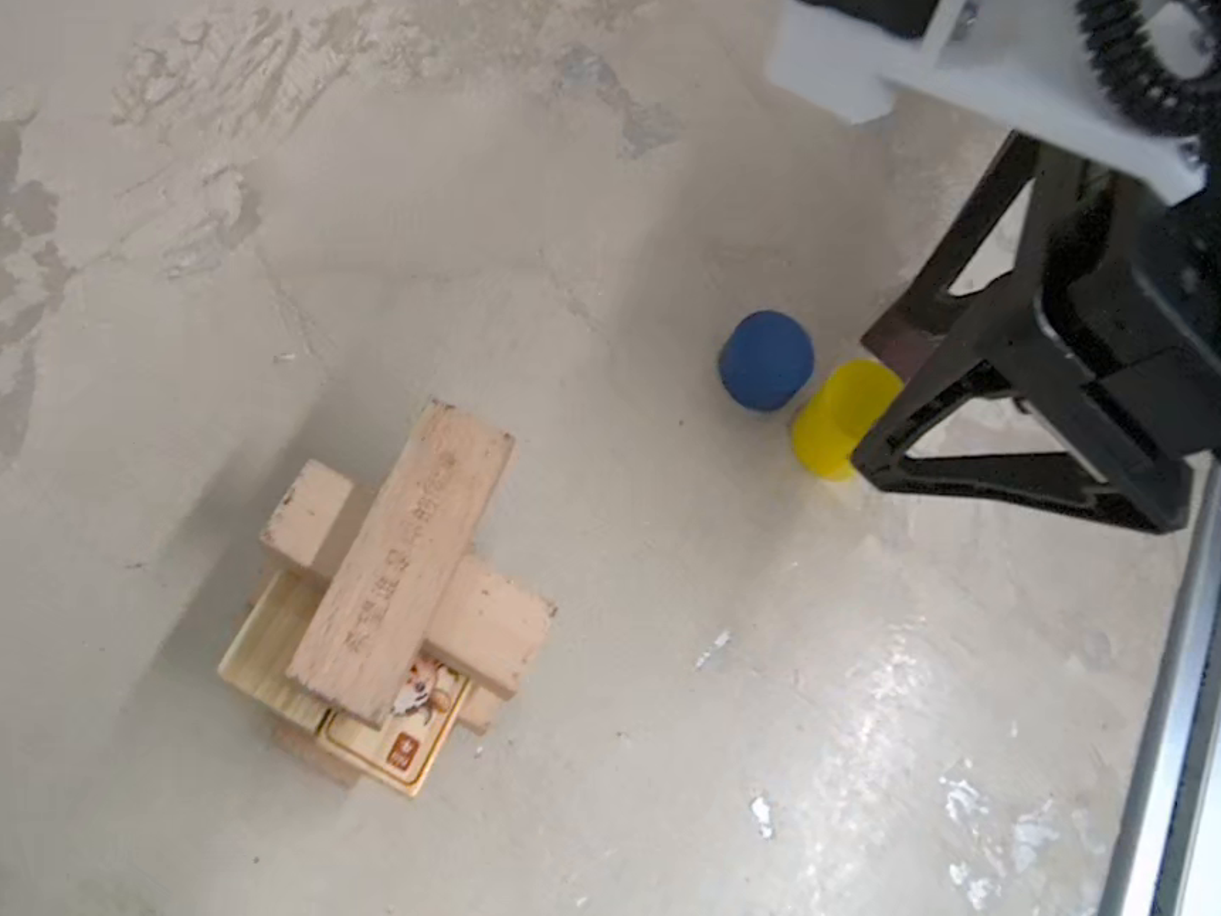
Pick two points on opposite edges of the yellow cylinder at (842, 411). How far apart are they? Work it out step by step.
Physical size ≈ 4.0 cm
Opposite edges: (810, 469), (872, 361)
Size in the image = √((872 - 810)² + (469 - 361)²) = 125 px
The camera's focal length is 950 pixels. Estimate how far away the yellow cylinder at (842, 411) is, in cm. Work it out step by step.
Distance from the camera = focal length · physical size / size in the image = 950 · 4.0 / 125 = 30.4 cm
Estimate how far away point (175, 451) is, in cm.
30.3
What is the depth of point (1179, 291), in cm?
18.3
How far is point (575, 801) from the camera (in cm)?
28.8
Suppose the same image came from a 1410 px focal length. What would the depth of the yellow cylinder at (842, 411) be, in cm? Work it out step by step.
Distance from the camera = focal length · physical size / size in the image = 1410 · 4.0 / 125 = 45.1 cm
